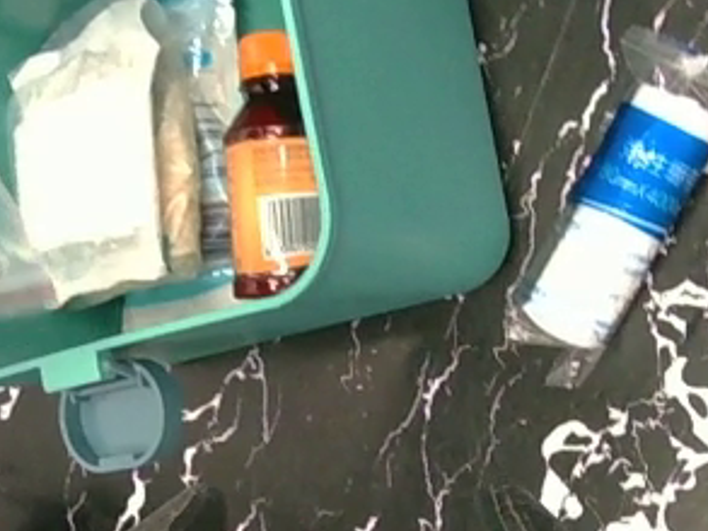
Depth estimate for point (51,365), please. No need to be exact. about 0.30 m
Depth estimate for point (15,281), please. No need to be exact. about 0.23 m
Depth estimate for point (431,244), please. No need to be exact. about 0.30 m
Depth estimate for point (482,442), please. No need to be exact. about 0.36 m
Depth estimate for point (428,143), please. No need to be exact. about 0.30 m
Depth estimate for point (296,182), please. No need to be exact. about 0.35 m
Taking 0.2 m as the threshold, is point (291,314) beyond it from the camera? (yes/no) yes
